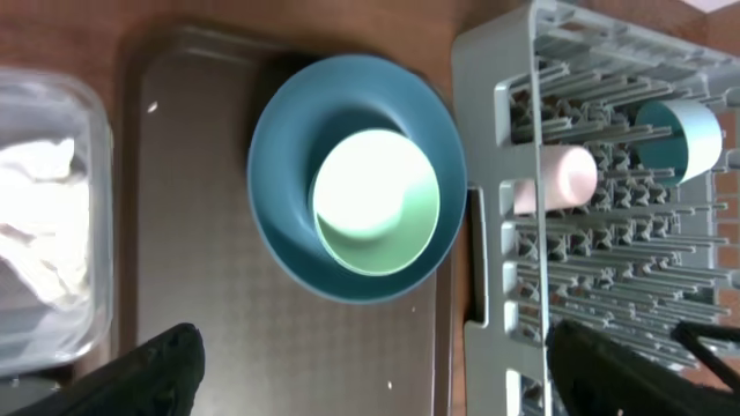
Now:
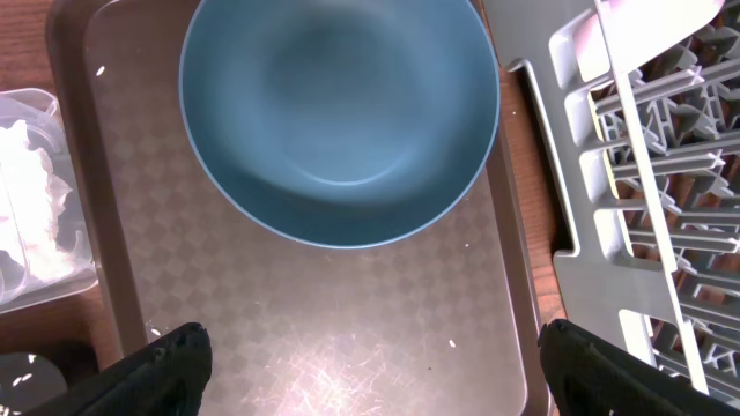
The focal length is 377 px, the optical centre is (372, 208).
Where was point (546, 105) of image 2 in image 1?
[486, 222]
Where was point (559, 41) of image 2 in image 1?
[505, 185]
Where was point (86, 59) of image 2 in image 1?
[141, 93]
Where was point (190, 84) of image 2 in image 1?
[255, 153]
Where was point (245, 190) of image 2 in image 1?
[275, 246]
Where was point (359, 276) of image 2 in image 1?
[333, 325]
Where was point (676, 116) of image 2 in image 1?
[549, 240]
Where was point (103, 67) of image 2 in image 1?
[155, 104]
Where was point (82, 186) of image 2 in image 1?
[114, 211]
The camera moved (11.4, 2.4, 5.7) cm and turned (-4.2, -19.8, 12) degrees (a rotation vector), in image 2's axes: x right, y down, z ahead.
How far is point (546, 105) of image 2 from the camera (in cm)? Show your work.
Same point in image 1: (486, 222)
Lens distortion: small
Without the rotation = (486, 222) rotated by (4.2, 19.8, -12) degrees = (649, 150)
Disparity in x = 649 − 546 = 103 px
Pixels from centre = 649 − 372 = 277 px
Depth = (focal length × move right − pixels from centre × move ahead) ÷ disparity = (377 × 11.4 − 277 × 5.7) ÷ 103 = (4297.8 − 1578.9) ÷ 103 = 2718.9 ÷ 103 = 26.4 cm
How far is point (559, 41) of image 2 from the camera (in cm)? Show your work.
Same point in image 1: (505, 185)
Lens distortion: small
Without the rotation = (505, 185) rotated by (4.2, 19.8, -12) degrees = (668, 100)
Disparity in x = 668 − 559 = 109 px
Pixels from centre = 668 − 372 = 296 px
Depth = (focal length × move right − pixels from centre × move ahead) ÷ disparity = (377 × 11.4 − 296 × 5.7) ÷ 109 = (4297.8 − 1687.2) ÷ 109 = 2610.6 ÷ 109 = 24.0 cm
